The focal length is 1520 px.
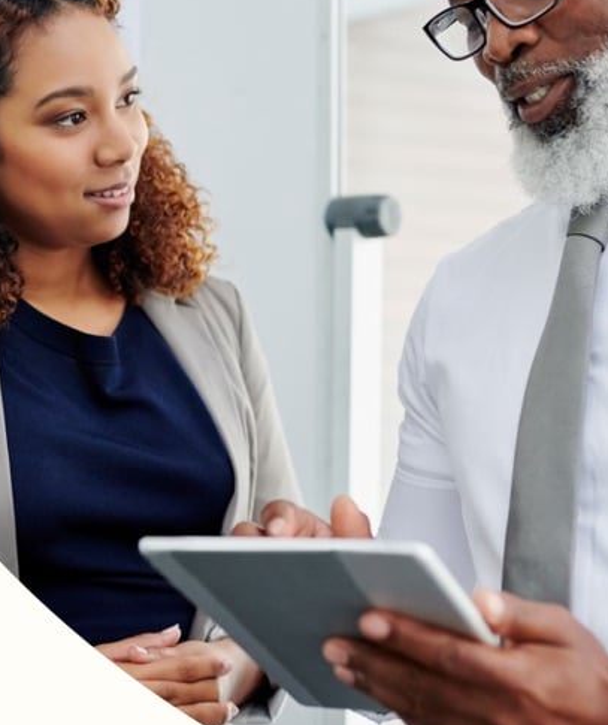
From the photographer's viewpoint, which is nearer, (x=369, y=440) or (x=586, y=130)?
(x=586, y=130)

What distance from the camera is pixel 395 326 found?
6.54 ft

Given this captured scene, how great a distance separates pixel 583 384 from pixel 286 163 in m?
0.51

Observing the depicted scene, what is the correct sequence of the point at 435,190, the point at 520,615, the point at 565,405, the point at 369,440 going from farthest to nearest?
the point at 435,190 > the point at 369,440 > the point at 565,405 > the point at 520,615

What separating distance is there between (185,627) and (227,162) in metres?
0.51

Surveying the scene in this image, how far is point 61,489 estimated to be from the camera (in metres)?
0.66

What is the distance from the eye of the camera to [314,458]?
1104 millimetres

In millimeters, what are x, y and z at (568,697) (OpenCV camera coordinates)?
(85, 107, 503)

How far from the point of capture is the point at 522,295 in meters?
0.72

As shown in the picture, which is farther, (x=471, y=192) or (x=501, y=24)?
(x=471, y=192)

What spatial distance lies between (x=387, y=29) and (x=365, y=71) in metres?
0.07

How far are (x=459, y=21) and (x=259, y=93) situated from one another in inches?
18.0

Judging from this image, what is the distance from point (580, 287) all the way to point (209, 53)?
565 mm

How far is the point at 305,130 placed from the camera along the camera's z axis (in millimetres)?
1100

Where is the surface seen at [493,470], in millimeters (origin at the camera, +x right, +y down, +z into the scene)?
(84, 48, 687)

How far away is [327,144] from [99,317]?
418 millimetres

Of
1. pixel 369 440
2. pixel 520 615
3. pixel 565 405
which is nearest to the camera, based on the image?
pixel 520 615

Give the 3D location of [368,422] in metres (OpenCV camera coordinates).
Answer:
(0.05, 0.04, 1.11)

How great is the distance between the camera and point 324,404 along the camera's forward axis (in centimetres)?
110

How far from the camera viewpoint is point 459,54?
70 cm

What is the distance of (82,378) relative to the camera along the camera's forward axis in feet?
2.28

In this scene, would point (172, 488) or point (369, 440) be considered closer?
point (172, 488)

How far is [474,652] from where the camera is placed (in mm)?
486
